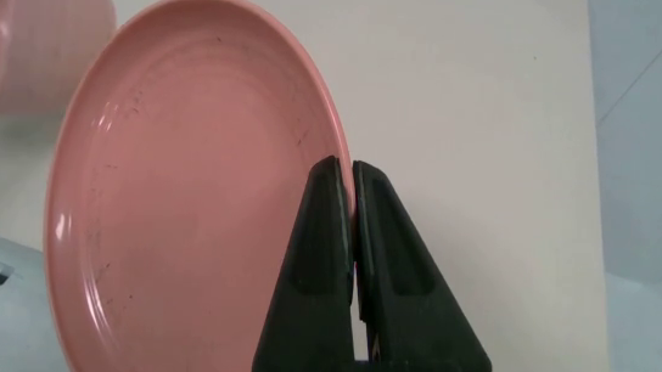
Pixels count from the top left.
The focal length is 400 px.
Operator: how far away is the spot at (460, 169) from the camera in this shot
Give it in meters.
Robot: 0.394 m.
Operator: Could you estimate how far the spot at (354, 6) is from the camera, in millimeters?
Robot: 538 mm.
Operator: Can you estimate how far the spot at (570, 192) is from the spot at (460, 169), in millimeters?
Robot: 102 mm.
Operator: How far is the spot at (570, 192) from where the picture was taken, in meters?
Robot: 0.382 m.
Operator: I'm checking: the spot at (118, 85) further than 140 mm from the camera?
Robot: Yes.
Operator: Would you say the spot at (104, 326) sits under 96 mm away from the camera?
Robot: No.
